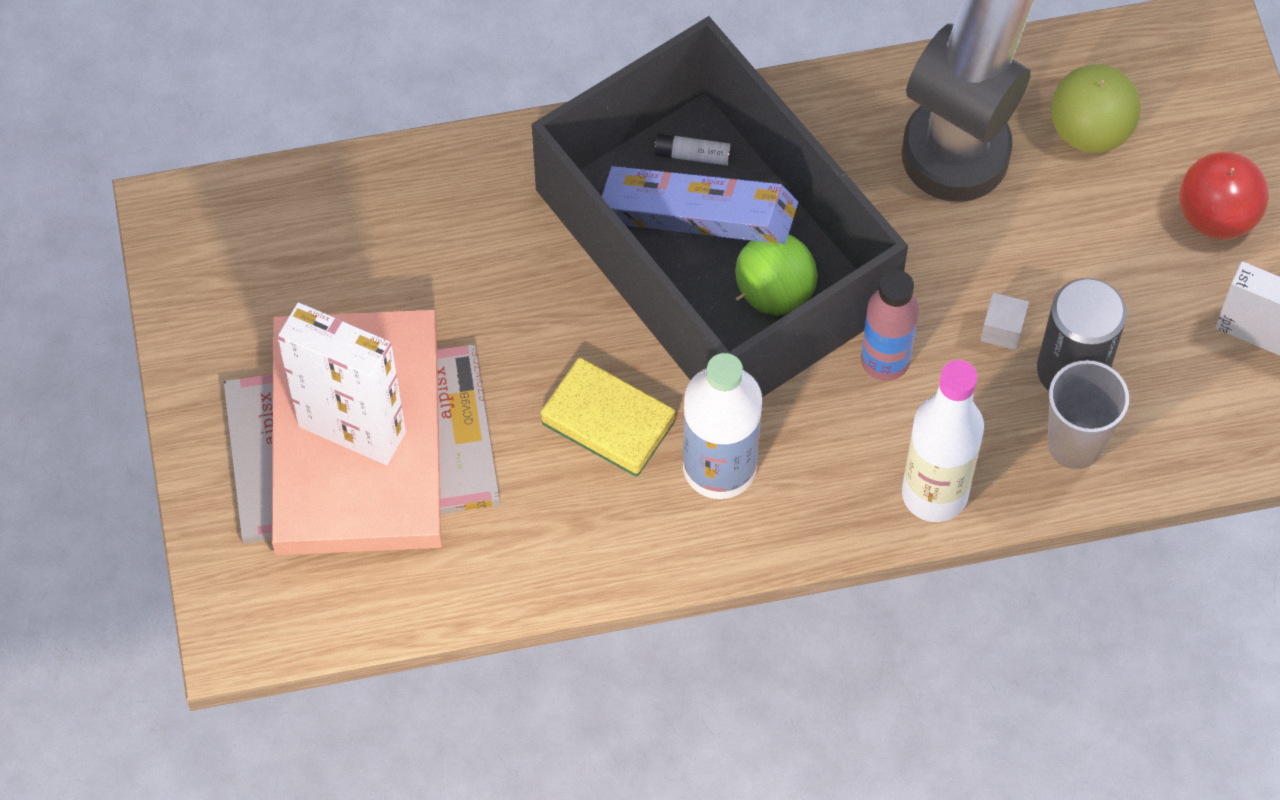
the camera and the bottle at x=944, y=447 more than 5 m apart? nope
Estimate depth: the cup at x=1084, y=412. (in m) 2.7
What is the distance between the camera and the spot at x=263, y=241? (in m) 2.8
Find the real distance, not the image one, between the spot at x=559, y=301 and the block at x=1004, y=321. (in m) 0.4
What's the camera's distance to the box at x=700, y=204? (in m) 2.7
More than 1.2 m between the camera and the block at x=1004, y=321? yep
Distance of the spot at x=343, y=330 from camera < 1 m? nope
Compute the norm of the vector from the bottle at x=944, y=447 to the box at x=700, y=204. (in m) 0.3
